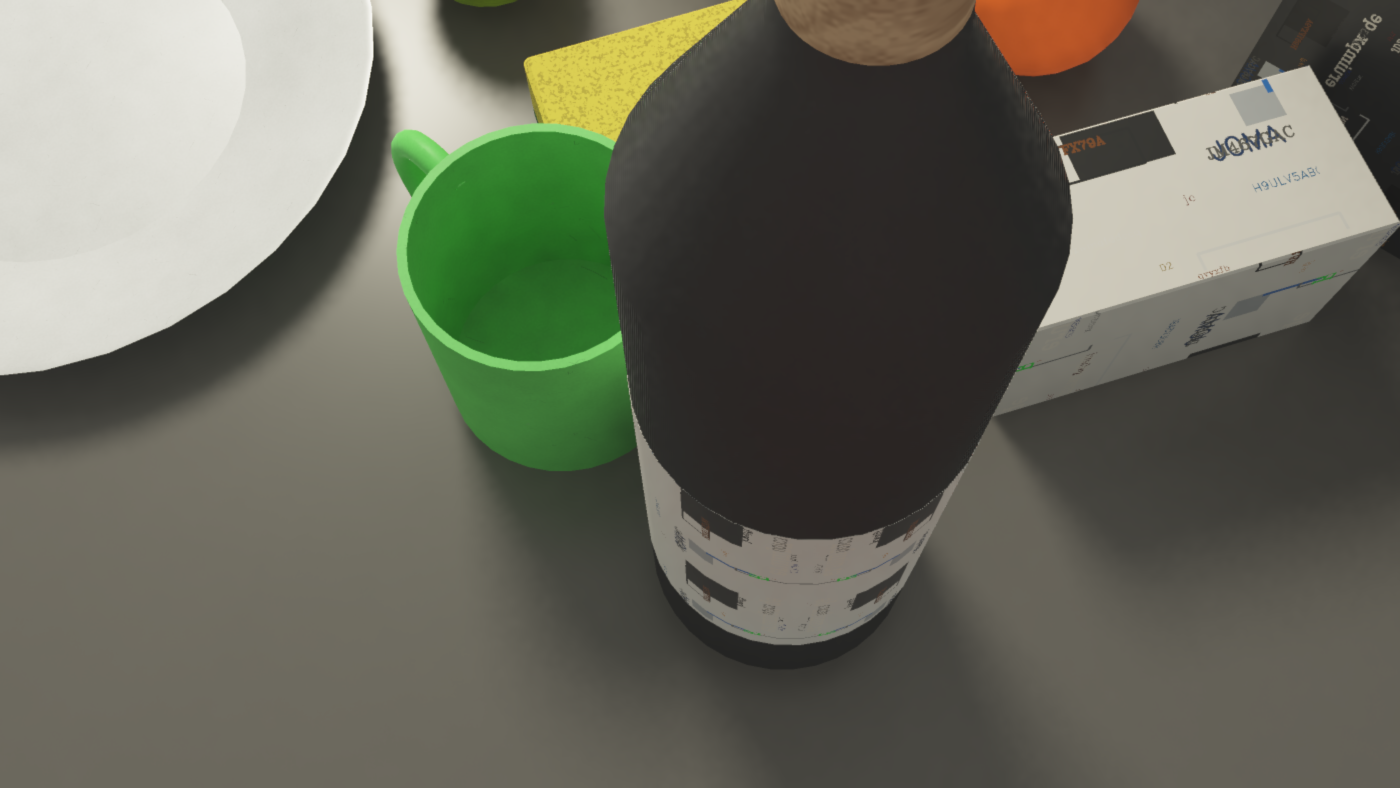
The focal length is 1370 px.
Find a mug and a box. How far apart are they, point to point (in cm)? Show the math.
Mug: at (519, 289), depth ≈ 50.5 cm
Box: at (1202, 232), depth ≈ 43.3 cm
Offset in the image plane ≈ 22.6 cm
Depth offset = 50.5 − 43.3 = 7.2 cm
Straight-line distance = √(offset in the image plane² + depth offset²) = √(22.6² + 7.2²) = 23.7 cm
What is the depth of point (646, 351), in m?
0.261
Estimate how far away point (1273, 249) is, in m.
0.431
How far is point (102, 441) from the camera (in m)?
0.488
